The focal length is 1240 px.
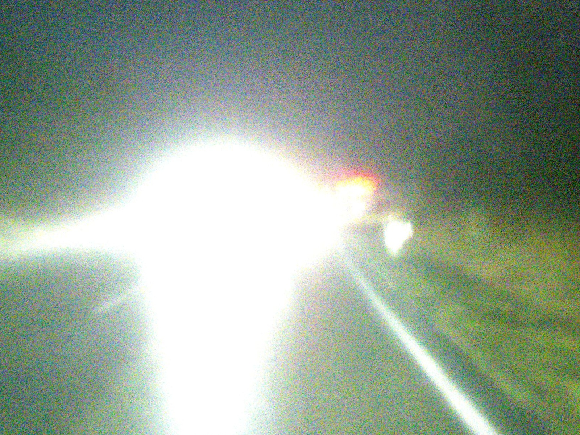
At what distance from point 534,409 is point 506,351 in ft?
10.6

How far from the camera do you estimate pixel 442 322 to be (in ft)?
48.3

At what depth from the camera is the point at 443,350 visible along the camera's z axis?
1192 cm

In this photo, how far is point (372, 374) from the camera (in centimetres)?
1057

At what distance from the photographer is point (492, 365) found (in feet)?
36.1

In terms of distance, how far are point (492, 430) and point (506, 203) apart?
778 inches

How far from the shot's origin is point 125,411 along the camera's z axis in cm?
866

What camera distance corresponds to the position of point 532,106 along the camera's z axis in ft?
90.2

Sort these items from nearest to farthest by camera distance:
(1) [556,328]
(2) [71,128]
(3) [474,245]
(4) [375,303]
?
(1) [556,328] → (4) [375,303] → (3) [474,245] → (2) [71,128]

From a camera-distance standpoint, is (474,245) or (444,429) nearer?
(444,429)

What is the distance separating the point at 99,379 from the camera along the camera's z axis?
33.3ft

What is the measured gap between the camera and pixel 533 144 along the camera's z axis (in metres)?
27.6

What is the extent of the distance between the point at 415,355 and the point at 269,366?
5.76 ft

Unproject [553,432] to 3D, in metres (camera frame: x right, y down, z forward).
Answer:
(1.76, 1.42, 8.29)

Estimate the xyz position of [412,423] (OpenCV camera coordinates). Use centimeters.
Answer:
(83, 138, 835)

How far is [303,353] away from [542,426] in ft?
12.6

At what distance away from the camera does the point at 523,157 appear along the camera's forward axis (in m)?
27.7

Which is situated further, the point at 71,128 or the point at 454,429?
the point at 71,128

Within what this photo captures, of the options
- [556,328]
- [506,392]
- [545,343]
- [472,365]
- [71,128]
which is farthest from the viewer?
[71,128]

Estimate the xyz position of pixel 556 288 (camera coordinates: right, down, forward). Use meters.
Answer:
(4.23, 1.11, 19.72)

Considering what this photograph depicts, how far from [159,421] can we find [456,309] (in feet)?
26.4

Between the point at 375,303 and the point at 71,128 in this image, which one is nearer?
the point at 375,303

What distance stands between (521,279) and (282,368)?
510 inches
